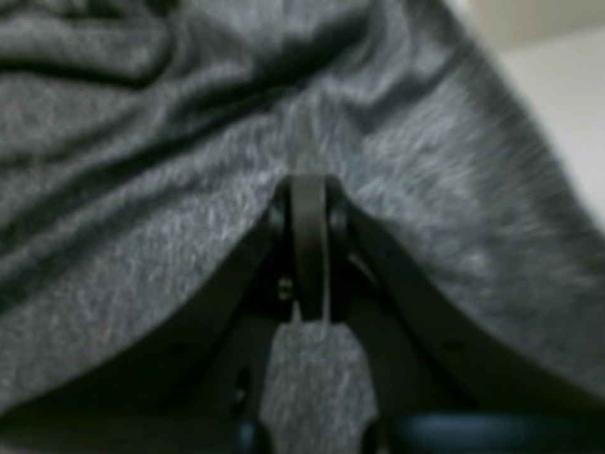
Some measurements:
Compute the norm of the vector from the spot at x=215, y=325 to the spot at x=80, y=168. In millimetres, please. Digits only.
125
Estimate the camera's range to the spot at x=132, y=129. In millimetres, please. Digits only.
153
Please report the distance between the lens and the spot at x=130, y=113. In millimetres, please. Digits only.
155
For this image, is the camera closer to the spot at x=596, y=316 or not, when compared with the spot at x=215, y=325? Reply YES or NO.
NO.
